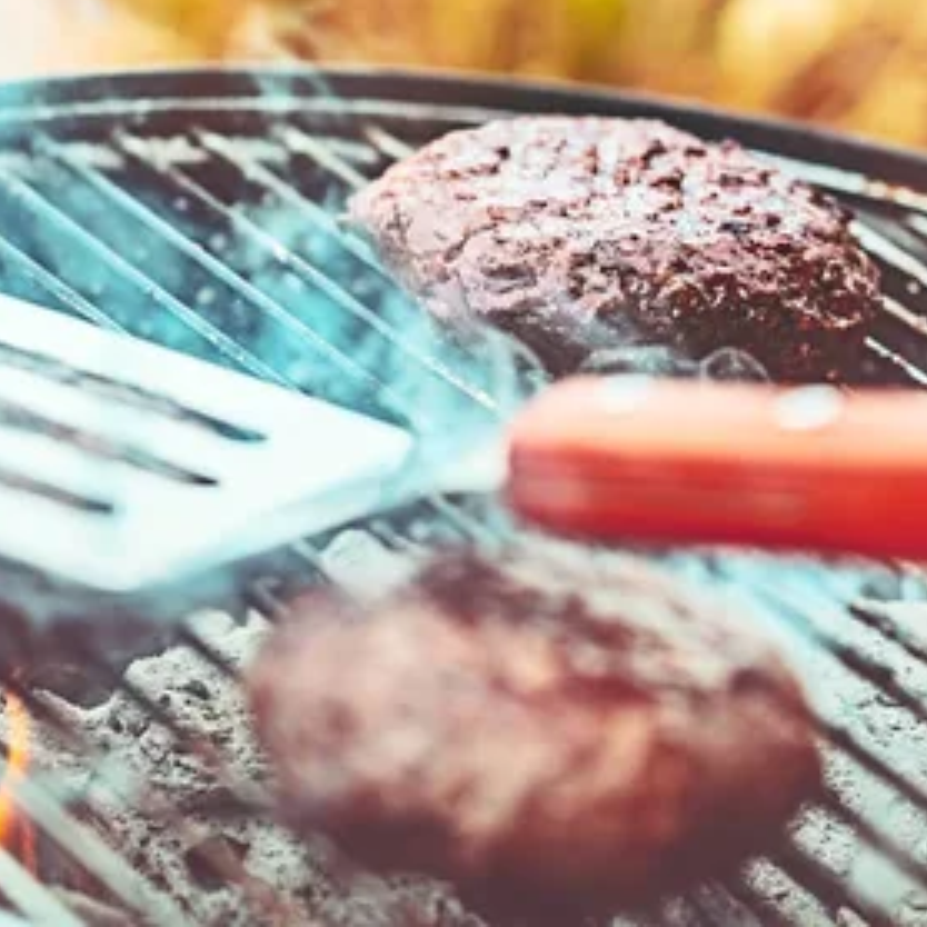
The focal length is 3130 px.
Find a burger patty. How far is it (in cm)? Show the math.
Location: (535, 728)
Edges: (255, 701), (815, 755)
Size in pixels = sqrt((815 - 255)**2 + (755 - 701)**2) = 563 px
Actual size ~ 9.1 cm
Depth = focal length * actual size / size in pixels = 3130 * 9.1 / 563 = 50.6 cm
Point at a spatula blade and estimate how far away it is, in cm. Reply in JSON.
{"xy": [38, 435], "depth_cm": 52.8}
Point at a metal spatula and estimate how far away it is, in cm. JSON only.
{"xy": [571, 468], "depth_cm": 47.3}
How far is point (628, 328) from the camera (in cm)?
61.2
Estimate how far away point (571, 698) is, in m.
0.504
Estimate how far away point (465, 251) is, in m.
0.626
